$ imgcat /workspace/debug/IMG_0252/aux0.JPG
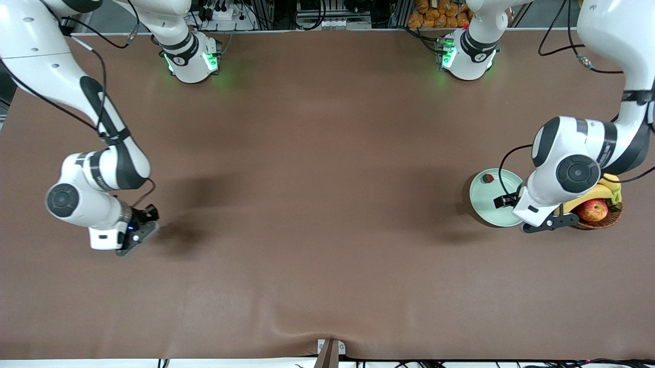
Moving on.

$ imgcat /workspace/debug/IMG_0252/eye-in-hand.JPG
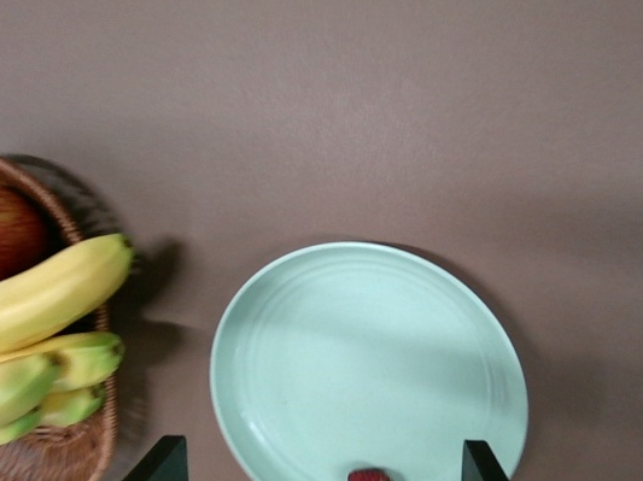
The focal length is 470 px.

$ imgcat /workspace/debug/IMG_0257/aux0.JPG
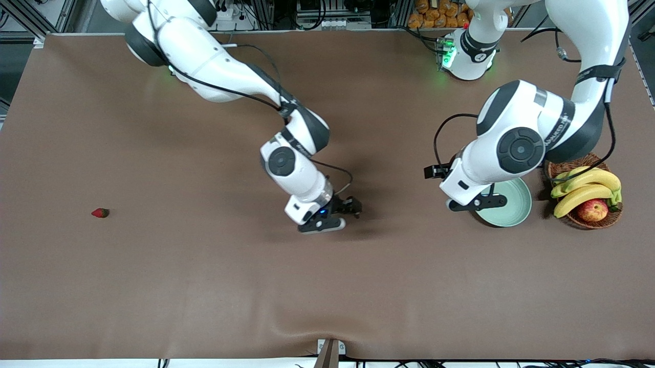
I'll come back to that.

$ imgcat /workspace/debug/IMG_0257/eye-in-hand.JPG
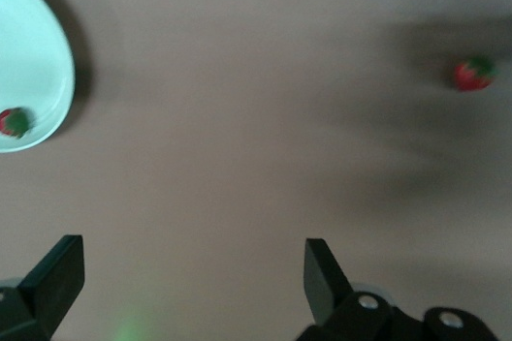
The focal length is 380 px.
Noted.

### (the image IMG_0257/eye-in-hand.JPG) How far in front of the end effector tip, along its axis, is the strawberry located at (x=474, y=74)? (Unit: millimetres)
182 mm in the pointing direction.

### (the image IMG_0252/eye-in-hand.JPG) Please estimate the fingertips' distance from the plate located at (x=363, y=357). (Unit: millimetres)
I'd put it at 139 mm.

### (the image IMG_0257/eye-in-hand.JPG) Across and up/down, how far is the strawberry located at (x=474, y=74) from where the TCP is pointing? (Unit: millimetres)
Move 242 mm to the right and 86 mm up.

